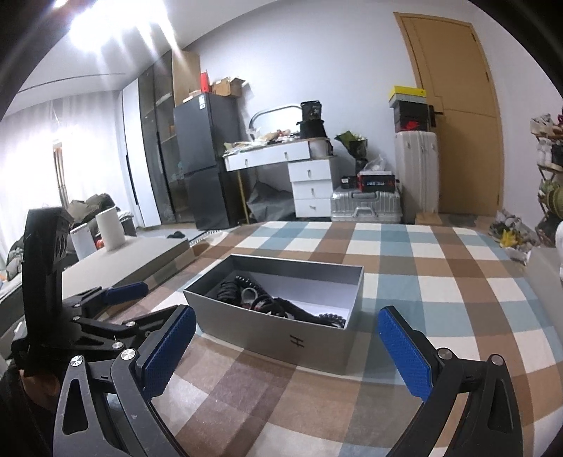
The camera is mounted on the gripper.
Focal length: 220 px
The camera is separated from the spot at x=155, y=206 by 251.9 centimetres.
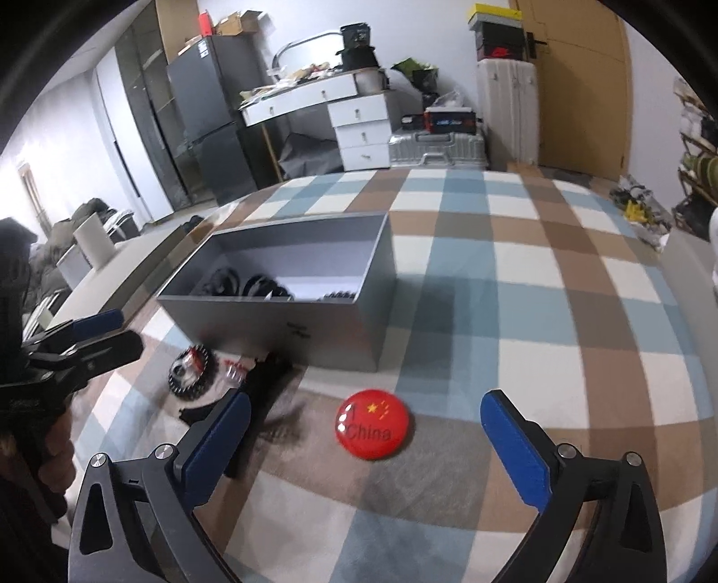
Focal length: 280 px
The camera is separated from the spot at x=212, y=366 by 20.6 centimetres.
